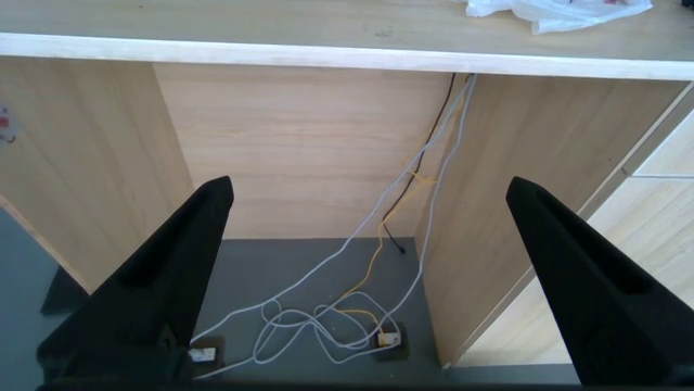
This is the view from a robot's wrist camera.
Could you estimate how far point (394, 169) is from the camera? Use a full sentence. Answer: From the look of it, point (394, 169) is 1.094 m from the camera.
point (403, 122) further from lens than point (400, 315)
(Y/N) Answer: N
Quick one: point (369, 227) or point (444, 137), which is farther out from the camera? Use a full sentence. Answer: Of point (444, 137) and point (369, 227), the one with the larger depth is point (369, 227).
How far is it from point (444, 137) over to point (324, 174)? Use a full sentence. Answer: Going straight from point (444, 137) to point (324, 174) covers 0.365 m.
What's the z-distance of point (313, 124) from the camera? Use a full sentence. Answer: Seen from the camera, point (313, 124) lies at a depth of 0.957 m.
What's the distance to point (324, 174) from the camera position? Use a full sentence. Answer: From the viewpoint of this photo, point (324, 174) is 1.090 m away.
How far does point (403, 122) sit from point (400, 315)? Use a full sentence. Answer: distance from point (400, 315) to point (403, 122) is roughly 0.619 m
